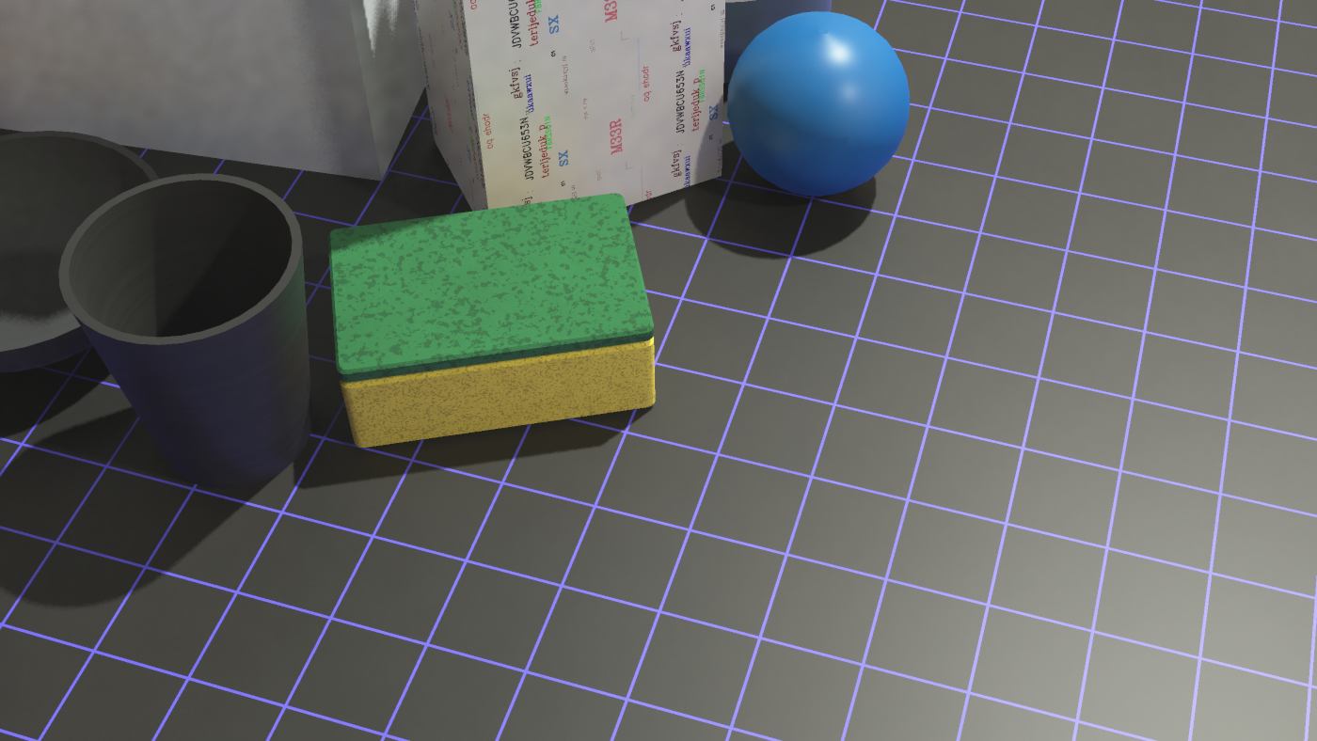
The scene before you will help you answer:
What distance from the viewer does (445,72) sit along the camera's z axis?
1.970 ft

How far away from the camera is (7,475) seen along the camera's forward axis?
559 millimetres

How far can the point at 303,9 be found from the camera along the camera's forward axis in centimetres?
59.2

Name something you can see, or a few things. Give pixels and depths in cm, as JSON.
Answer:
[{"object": "sponge", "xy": [490, 320], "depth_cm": 54.6}, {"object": "ball", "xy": [818, 103], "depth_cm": 59.1}]

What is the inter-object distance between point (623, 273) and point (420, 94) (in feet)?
0.550

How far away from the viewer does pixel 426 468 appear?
55.8cm

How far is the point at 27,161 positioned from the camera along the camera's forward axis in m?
0.624

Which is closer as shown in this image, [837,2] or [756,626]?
[756,626]

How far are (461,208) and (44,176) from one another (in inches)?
6.07

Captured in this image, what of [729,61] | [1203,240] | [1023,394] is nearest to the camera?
[1023,394]

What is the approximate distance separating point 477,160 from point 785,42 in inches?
4.61

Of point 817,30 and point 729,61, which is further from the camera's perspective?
point 729,61

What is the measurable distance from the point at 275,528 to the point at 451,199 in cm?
15.9

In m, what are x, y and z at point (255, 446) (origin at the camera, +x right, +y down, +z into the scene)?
(-0.129, 0.024, 0.538)

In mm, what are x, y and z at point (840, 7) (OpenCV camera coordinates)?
(77, -154, 716)

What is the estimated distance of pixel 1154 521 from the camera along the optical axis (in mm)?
541

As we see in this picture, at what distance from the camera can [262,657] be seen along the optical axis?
51.2cm

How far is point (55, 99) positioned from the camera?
0.653 meters
